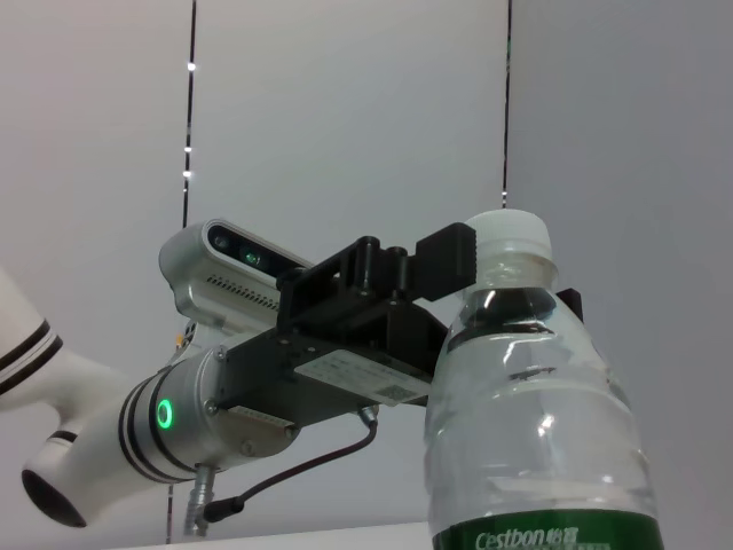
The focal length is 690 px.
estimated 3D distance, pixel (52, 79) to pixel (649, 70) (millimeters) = 618
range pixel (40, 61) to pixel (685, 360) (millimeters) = 715
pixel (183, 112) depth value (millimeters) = 791
